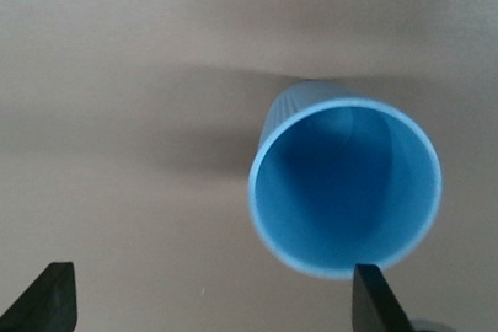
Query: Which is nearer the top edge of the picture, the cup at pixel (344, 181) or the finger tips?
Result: the cup at pixel (344, 181)
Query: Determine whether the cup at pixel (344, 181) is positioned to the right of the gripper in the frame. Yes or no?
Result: yes
